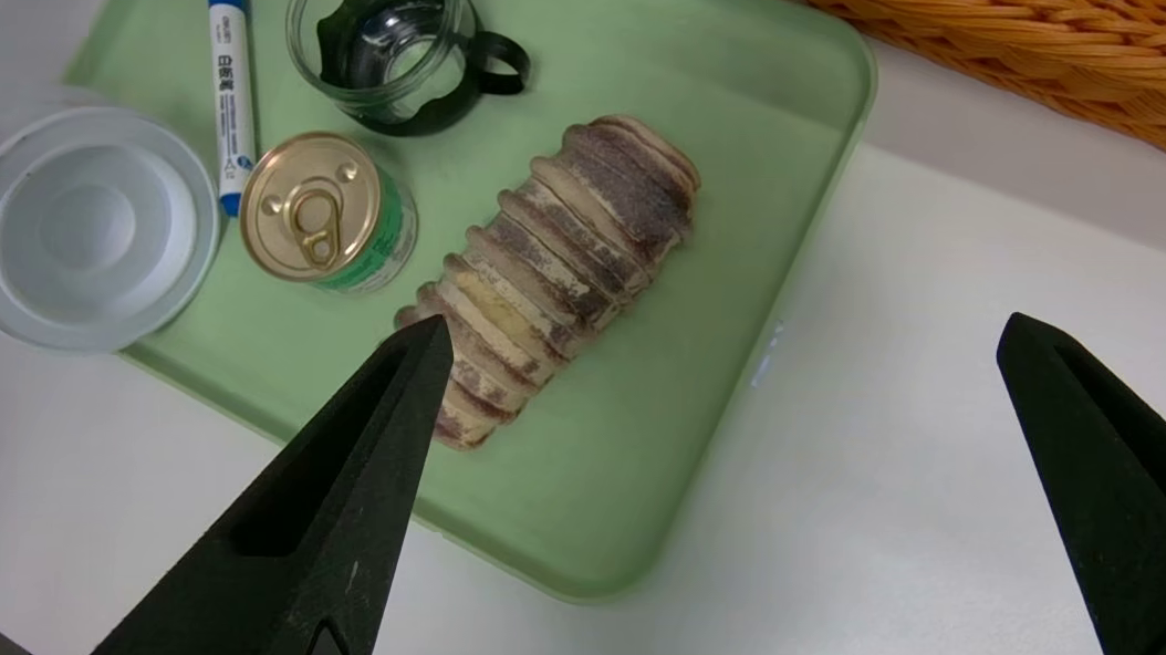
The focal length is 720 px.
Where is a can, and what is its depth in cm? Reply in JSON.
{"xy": [328, 216], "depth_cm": 30.2}
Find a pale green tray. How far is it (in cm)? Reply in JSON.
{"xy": [657, 44], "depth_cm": 32.7}
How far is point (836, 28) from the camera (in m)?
0.307
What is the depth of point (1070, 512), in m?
0.096
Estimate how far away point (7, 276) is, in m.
0.266
